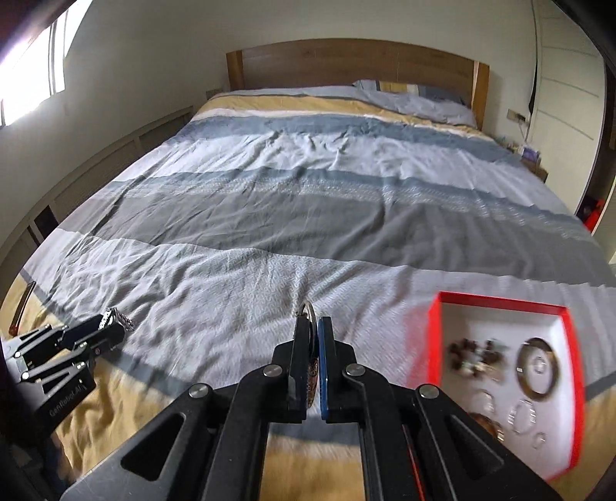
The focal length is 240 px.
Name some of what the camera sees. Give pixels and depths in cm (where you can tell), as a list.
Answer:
- red-walled box [435,335]: 18.3 cm
- red box [501,301]: 19.1 cm
- bangle [308,308]

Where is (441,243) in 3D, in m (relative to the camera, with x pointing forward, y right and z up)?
(0.304, 0.184, 0.027)

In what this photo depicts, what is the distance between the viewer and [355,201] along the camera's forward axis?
0.386 metres

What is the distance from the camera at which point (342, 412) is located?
0.065m

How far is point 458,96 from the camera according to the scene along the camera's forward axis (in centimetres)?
106.1

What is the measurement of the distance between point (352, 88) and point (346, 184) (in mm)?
1053

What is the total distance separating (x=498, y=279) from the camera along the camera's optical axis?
0.247 m

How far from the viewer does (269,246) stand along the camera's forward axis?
0.309 meters

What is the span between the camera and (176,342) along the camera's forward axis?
0.212 meters

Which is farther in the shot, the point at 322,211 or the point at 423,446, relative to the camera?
the point at 322,211

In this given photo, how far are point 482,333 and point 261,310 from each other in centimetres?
24.2

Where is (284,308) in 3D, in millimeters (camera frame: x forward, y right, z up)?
(244, -30, -48)

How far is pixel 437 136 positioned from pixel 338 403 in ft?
3.328

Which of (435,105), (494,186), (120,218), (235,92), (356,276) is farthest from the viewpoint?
(235,92)

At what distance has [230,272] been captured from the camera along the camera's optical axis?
0.280 metres

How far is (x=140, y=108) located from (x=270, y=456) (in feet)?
6.265

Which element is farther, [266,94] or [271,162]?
[266,94]

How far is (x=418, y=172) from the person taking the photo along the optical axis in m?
0.482
